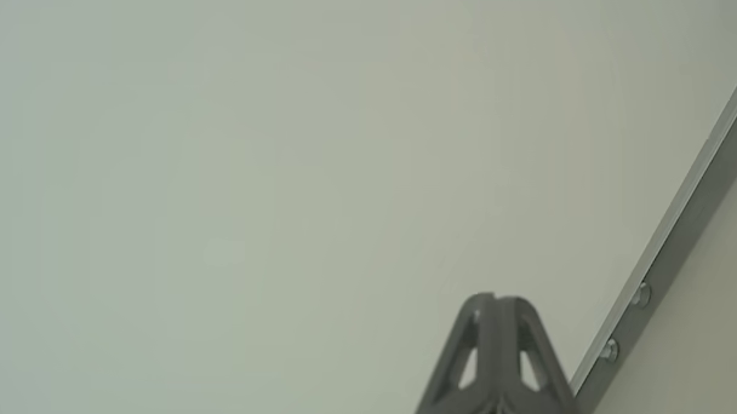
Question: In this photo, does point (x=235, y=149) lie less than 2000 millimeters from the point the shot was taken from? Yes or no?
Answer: Yes.

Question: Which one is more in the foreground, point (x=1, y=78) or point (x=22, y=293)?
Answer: Point (x=1, y=78).

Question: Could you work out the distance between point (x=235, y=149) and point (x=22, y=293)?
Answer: Around 305 millimeters, point to point.

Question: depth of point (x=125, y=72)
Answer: About 626 millimeters.

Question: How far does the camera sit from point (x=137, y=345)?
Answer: It's roughly 773 millimeters from the lens.

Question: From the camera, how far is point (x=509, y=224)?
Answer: Roughly 695 millimeters from the viewpoint.

